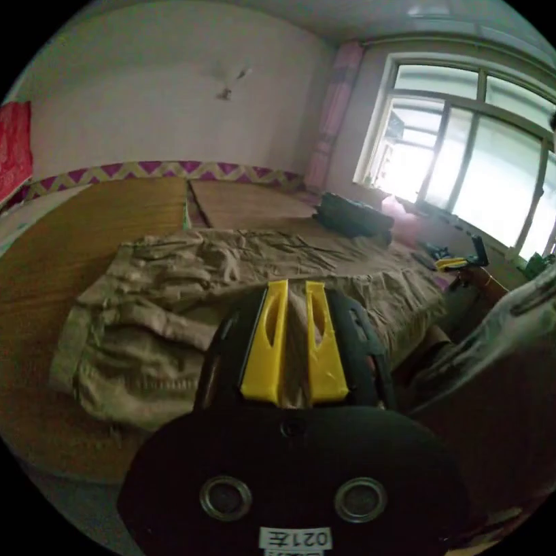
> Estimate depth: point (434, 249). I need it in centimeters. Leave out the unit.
113.7
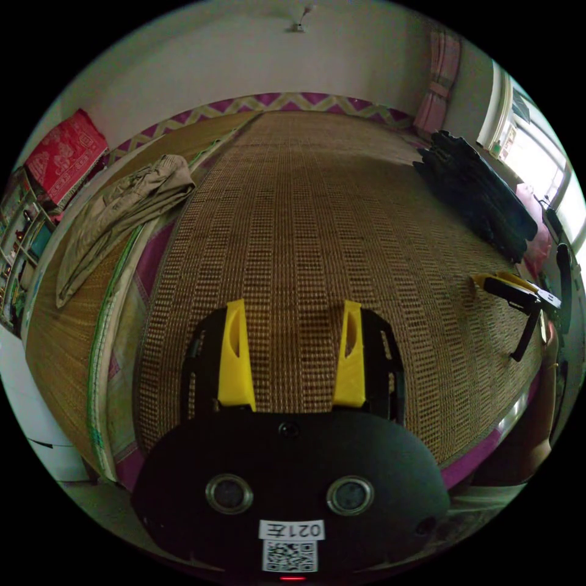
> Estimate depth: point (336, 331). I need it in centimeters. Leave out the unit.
12.4
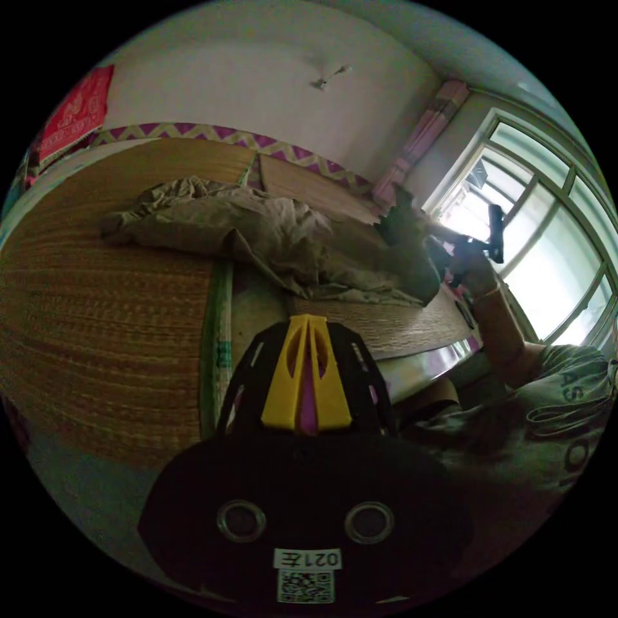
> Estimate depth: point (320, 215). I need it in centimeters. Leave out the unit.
55.8
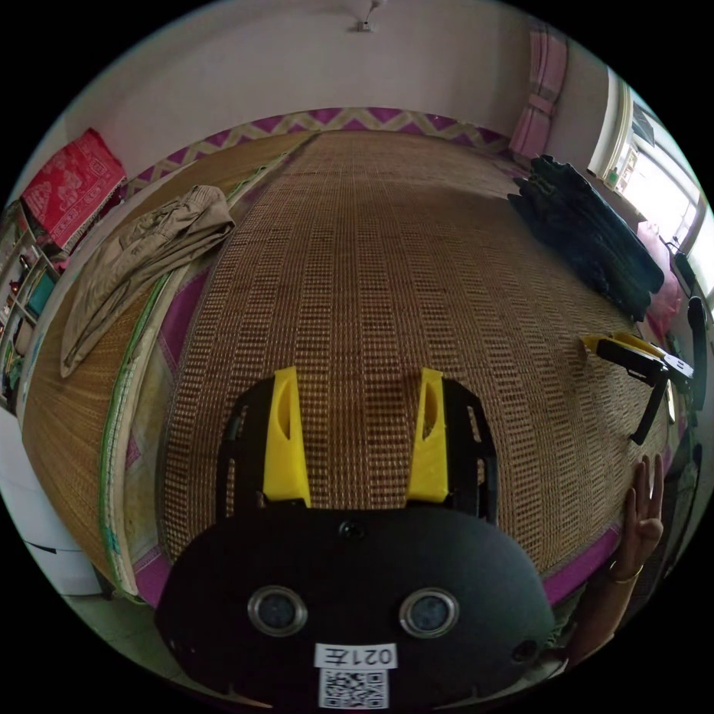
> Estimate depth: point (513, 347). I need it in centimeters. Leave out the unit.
13.5
